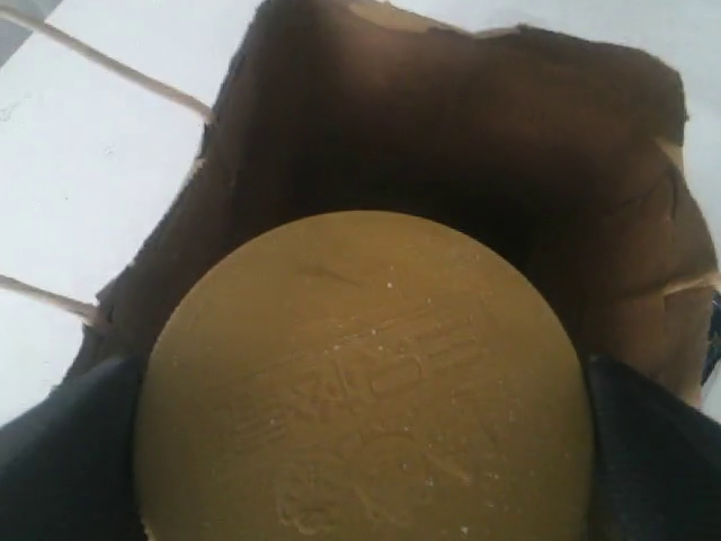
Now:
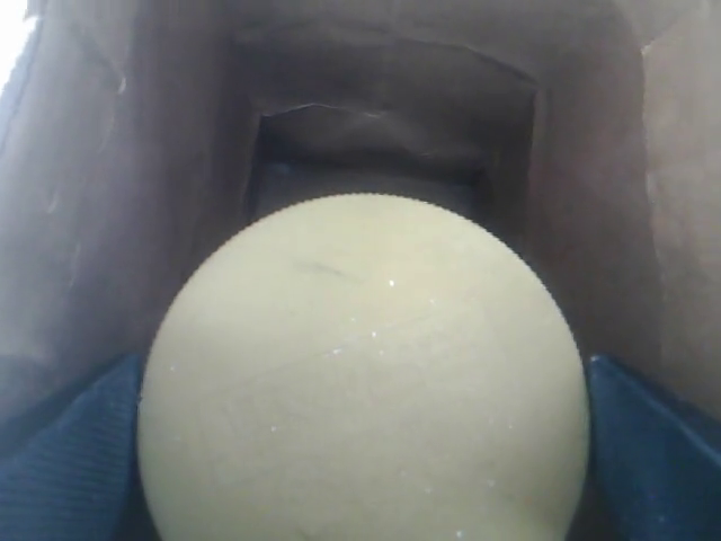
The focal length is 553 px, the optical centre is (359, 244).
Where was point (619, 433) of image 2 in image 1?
on the gripper
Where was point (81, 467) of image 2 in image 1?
on the gripper
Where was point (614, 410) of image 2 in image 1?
on the gripper
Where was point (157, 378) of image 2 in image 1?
moved
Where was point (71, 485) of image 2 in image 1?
on the gripper
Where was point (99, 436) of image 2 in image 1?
on the gripper
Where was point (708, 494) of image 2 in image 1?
on the gripper
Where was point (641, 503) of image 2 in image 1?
on the gripper
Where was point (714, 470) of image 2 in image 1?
on the gripper
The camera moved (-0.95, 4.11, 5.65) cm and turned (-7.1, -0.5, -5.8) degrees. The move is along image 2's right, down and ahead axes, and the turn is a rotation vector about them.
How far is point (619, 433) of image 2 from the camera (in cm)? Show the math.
In image 1: it moves with the camera, so can't triangulate
Depth by eye: about 10.3 cm
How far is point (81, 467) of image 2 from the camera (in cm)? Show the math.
In image 1: it moves with the camera, so can't triangulate
Depth by eye: about 9.3 cm
